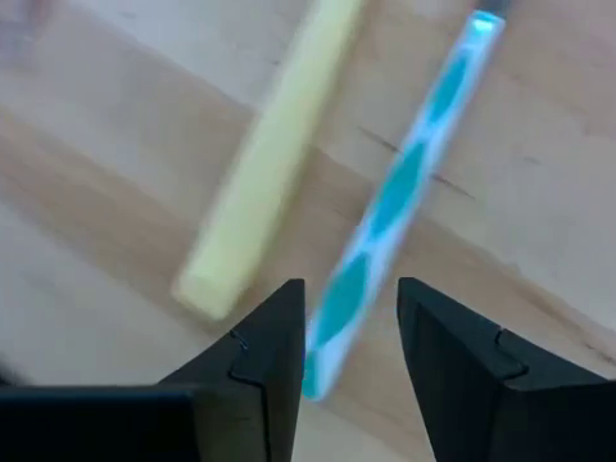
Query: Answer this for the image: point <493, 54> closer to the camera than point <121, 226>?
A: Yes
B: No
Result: A: Yes
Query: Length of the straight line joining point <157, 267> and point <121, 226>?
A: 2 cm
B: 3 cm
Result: A: 2 cm
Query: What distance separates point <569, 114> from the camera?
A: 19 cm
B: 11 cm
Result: B: 11 cm
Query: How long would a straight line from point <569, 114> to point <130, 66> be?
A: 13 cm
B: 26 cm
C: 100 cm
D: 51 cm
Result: A: 13 cm
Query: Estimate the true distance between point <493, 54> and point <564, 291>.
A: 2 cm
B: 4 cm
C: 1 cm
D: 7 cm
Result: D: 7 cm
